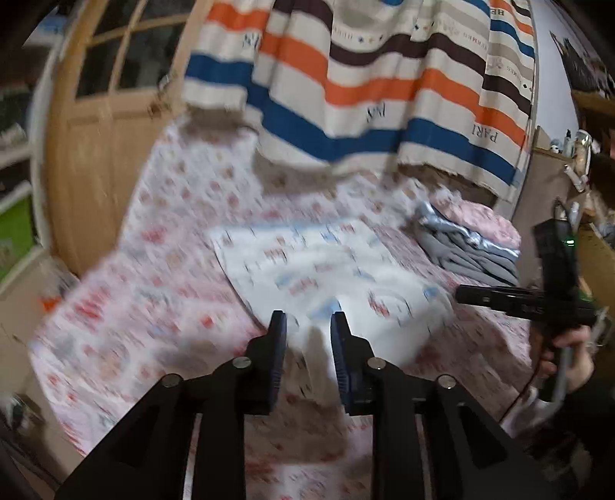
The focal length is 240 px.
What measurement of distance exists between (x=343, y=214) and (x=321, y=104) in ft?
0.930

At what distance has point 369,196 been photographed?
577 millimetres

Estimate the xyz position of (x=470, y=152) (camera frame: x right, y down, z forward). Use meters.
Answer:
(0.514, -0.325, 0.552)

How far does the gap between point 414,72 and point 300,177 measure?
1.344ft

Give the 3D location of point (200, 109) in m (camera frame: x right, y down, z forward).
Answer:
(-0.284, -0.397, 0.500)

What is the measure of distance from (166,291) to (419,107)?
1.856 feet

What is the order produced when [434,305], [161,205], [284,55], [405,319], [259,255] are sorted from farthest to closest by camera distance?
[161,205] > [284,55] > [259,255] > [434,305] > [405,319]

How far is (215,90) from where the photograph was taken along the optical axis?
0.355 metres

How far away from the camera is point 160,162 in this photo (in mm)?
466

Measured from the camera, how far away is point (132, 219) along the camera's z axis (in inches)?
17.58

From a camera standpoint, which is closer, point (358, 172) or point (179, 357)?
point (179, 357)

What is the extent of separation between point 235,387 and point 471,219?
54.2cm

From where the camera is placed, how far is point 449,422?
45mm

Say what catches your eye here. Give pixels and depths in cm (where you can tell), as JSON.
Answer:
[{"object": "striped blanket", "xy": [365, 85], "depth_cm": 39.3}, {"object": "wooden door", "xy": [96, 154]}, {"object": "pink patterned bedspread", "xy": [154, 292], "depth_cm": 20.5}, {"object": "white cartoon-print pants", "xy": [327, 269]}]

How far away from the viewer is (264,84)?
16.99 inches

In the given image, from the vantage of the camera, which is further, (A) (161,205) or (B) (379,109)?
(A) (161,205)

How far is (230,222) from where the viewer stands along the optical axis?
0.399 m

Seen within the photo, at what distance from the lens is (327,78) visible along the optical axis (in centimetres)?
37.9
